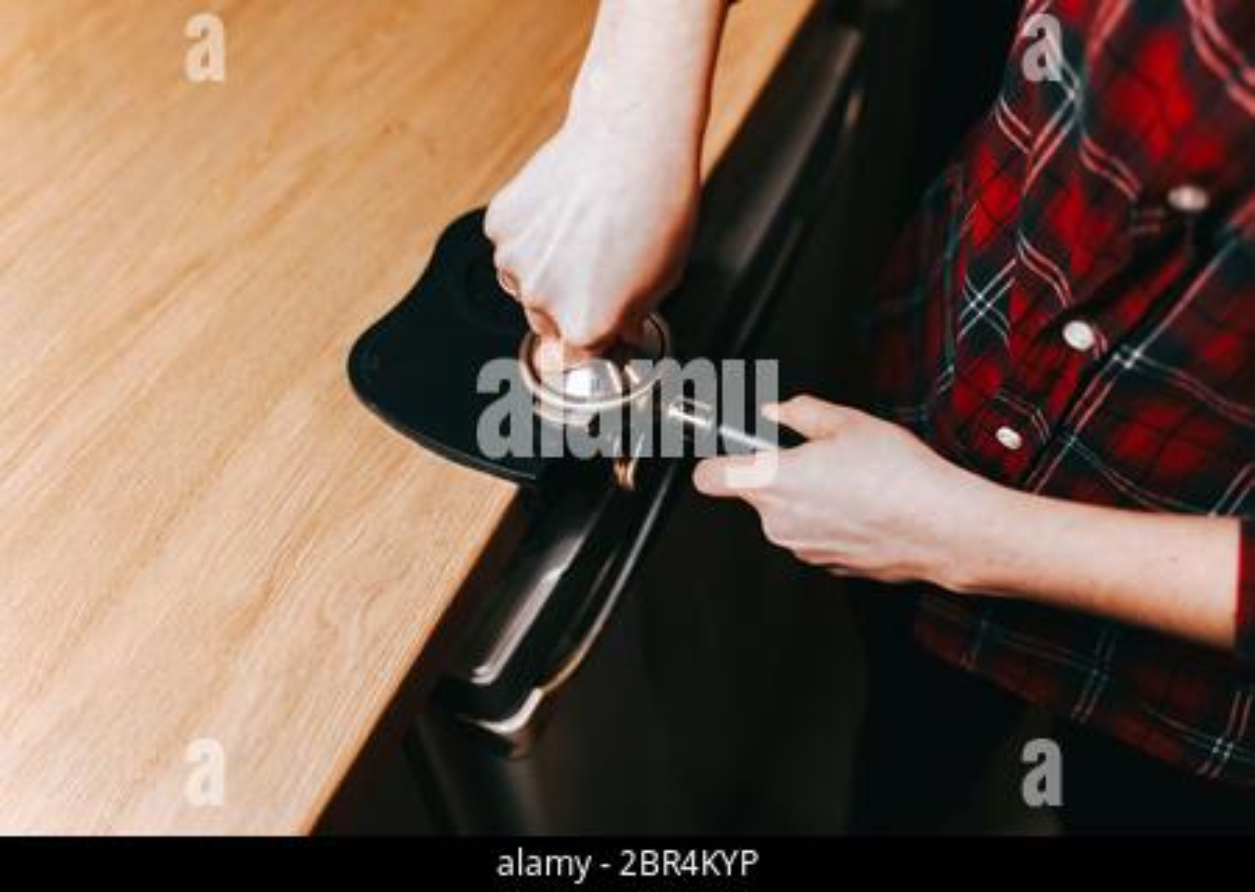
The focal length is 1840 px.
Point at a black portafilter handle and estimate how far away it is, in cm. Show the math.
Pixel: (726, 430)
Endpoints: (662, 411), (801, 444)
Apparent size = √((801 - 662)² + (444 - 411)²) = 143 px
True size ≈ 7.0 cm
Depth = focal length · true size / apparent size = 1840 · 7.0 / 143 = 90.1 cm
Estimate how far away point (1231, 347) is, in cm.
82.8
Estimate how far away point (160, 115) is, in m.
0.995
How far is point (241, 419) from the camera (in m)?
0.880
